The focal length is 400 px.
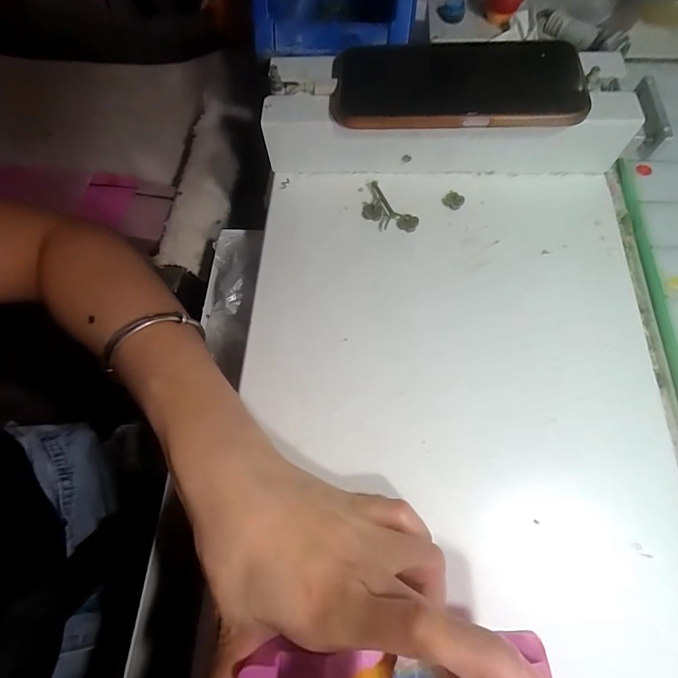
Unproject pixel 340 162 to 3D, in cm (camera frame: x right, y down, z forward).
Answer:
(0.1, -13.4, 30.1)

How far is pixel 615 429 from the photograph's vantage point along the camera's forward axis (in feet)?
0.77

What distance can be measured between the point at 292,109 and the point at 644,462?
314mm

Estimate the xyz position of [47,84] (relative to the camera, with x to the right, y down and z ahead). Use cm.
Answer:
(-39.6, -34.6, 53.9)

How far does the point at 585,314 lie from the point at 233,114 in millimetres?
406

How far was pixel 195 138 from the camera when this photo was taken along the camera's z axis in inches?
16.59

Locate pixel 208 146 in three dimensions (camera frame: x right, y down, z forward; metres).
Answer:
(-0.140, -0.206, 0.426)

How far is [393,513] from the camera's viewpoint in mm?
200

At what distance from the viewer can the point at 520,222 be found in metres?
0.29

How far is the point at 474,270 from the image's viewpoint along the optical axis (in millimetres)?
278

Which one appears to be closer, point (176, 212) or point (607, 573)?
point (607, 573)

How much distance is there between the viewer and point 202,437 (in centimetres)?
18.4

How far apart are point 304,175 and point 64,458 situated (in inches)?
12.39

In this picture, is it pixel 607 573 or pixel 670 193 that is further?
pixel 670 193

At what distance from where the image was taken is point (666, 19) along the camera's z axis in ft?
1.24

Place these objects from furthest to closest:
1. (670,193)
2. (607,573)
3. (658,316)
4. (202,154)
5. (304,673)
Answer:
(202,154) > (670,193) > (658,316) > (607,573) > (304,673)

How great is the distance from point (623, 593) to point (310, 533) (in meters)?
0.17

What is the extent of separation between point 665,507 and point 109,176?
0.54 m

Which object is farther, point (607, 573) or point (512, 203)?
point (512, 203)

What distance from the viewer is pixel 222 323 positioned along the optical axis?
0.33 m

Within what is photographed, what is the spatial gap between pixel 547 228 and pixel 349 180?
149mm

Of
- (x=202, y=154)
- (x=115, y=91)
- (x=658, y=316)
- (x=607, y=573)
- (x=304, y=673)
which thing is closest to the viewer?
(x=304, y=673)

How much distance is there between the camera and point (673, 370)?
239 mm
